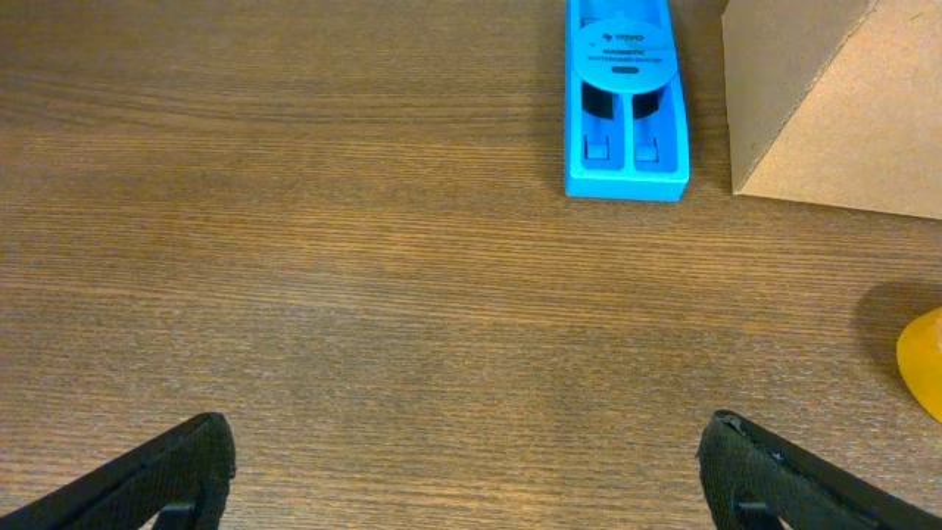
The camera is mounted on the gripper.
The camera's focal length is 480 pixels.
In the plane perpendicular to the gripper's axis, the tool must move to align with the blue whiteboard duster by 7 centimetres right and 4 centimetres up.
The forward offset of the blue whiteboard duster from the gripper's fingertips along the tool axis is 16 centimetres.
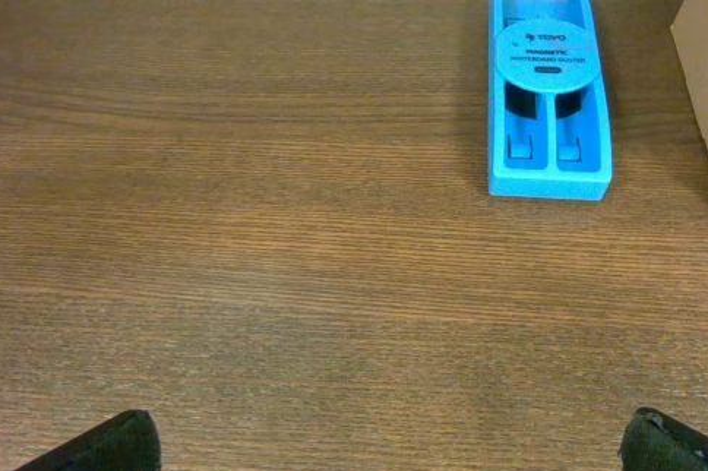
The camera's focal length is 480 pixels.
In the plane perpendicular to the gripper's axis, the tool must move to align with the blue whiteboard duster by 7 centimetres right and 4 centimetres up.
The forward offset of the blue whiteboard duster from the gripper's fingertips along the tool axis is 16 centimetres.
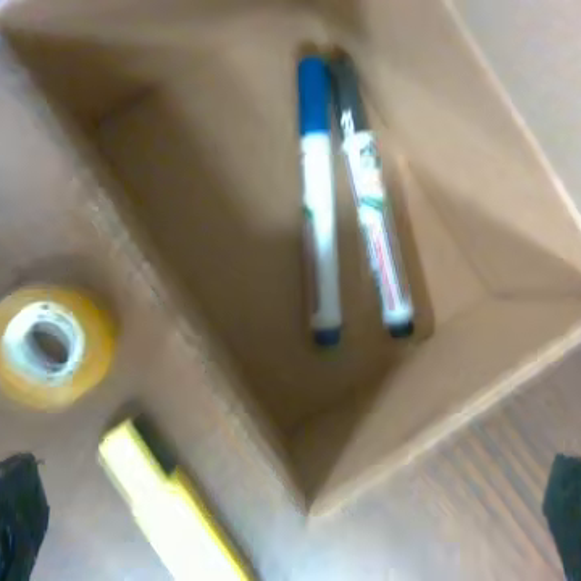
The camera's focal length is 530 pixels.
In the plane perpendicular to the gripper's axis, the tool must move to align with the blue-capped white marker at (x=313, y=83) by 1 centimetre right and 6 centimetres up.
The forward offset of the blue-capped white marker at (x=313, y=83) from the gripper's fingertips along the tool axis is 21 centimetres.
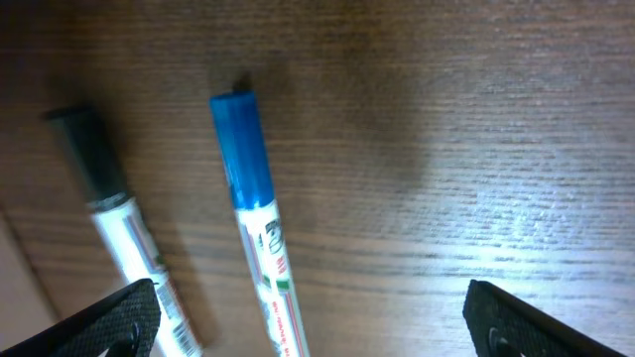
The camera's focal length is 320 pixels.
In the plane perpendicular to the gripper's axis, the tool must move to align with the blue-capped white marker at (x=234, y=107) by 2 centimetres left and 5 centimetres up.
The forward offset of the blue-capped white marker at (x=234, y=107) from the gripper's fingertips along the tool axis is 3 centimetres.
